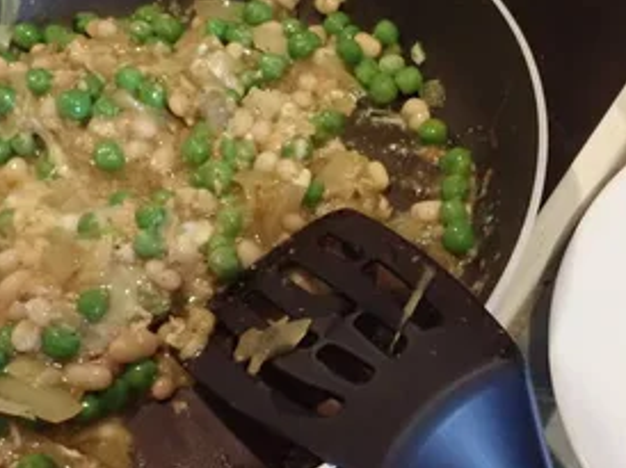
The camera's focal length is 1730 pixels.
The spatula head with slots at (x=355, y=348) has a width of 7 cm.
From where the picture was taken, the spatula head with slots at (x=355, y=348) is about 53 cm away.
